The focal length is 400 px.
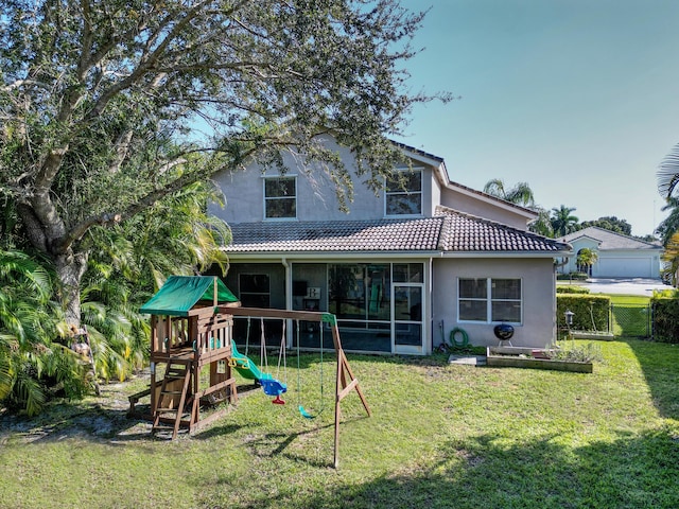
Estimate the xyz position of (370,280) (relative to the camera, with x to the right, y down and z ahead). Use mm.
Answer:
(1239, 1029, 15742)

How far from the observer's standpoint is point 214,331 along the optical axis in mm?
7684

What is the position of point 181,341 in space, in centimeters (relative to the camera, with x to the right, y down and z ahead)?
(-319, 177, 805)

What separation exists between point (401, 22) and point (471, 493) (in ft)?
26.3

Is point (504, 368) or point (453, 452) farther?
point (504, 368)

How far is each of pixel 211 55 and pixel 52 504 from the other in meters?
7.92

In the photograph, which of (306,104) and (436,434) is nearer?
(436,434)

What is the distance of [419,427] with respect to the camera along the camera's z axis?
6867mm

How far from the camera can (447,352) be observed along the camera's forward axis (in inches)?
485

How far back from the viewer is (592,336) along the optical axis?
1441 cm

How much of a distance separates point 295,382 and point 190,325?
299 cm

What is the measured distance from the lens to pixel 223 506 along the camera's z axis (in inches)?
184

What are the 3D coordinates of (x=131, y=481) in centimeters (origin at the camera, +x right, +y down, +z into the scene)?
(-275, 300, 525)

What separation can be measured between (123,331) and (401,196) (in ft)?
31.8

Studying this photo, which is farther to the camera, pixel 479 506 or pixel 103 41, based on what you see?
pixel 103 41

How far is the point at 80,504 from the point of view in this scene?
4.77 meters

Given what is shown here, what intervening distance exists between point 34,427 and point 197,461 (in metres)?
3.57

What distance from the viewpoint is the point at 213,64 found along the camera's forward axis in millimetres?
8031

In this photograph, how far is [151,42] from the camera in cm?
788

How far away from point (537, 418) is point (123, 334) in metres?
9.21

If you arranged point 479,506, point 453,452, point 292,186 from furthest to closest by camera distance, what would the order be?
point 292,186 → point 453,452 → point 479,506

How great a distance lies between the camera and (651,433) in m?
6.55

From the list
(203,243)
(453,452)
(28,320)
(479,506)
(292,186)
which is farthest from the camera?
(292,186)
